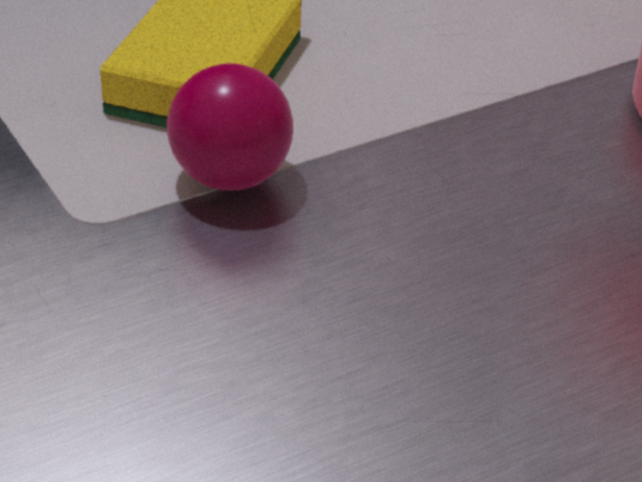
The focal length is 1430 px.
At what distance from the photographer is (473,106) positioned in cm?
71.3

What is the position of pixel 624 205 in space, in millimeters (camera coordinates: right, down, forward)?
(139, -16, 655)

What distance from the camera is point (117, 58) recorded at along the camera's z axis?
68.5 centimetres

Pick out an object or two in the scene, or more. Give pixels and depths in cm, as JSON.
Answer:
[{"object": "sponge", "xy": [198, 41], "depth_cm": 70.0}, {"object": "ball", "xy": [230, 126], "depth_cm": 61.3}]

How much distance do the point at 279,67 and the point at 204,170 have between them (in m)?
0.124

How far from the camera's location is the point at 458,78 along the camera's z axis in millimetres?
732

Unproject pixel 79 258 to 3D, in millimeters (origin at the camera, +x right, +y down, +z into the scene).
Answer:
(-103, 7, 613)

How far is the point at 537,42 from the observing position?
2.502ft

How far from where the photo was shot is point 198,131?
616 millimetres

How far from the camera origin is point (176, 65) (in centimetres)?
68.2

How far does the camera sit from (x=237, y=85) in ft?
2.029

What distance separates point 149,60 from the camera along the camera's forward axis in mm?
685
